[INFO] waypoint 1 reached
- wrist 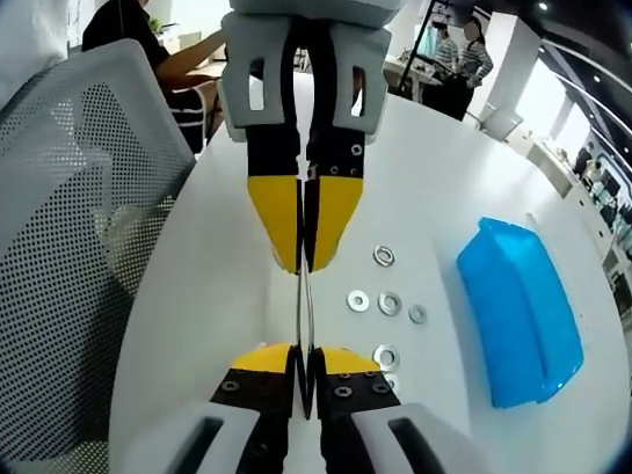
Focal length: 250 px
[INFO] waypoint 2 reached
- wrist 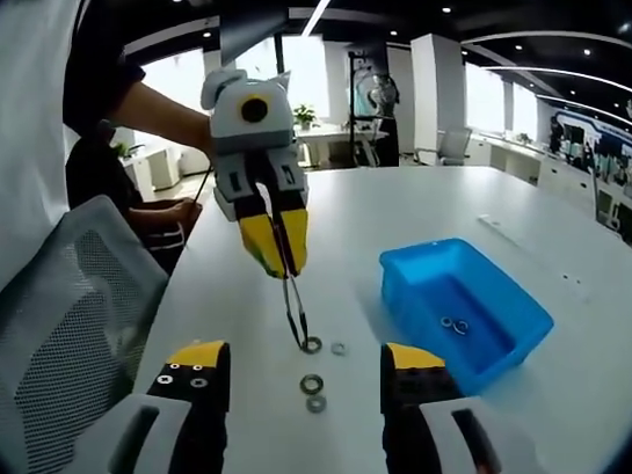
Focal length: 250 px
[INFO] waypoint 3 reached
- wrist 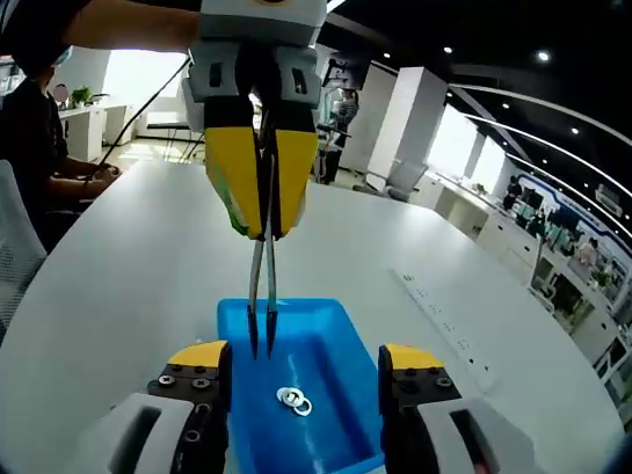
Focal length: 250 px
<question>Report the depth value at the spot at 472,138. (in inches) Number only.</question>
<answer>177.2</answer>
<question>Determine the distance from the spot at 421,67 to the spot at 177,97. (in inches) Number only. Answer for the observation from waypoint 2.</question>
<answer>174.1</answer>
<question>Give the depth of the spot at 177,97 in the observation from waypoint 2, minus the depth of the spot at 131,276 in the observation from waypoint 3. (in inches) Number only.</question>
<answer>124.8</answer>
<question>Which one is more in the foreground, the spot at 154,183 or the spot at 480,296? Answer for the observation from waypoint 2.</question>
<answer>spot at 480,296</answer>
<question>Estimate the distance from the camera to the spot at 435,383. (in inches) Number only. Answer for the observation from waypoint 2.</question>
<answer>2.7</answer>
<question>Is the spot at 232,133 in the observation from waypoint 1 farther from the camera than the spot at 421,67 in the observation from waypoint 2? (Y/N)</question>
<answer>N</answer>
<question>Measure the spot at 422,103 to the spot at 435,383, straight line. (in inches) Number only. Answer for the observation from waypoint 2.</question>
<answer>184.5</answer>
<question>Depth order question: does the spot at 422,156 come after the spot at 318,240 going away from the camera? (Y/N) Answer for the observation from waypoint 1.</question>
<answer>Y</answer>
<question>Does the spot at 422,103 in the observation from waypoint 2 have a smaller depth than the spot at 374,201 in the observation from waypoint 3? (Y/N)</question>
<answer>N</answer>
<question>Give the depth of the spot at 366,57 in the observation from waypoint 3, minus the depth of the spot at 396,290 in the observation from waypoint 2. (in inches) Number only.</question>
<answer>47.2</answer>
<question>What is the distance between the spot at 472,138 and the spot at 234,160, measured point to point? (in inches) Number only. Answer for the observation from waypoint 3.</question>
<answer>242.2</answer>
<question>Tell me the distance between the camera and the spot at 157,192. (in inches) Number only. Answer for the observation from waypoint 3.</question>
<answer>17.1</answer>
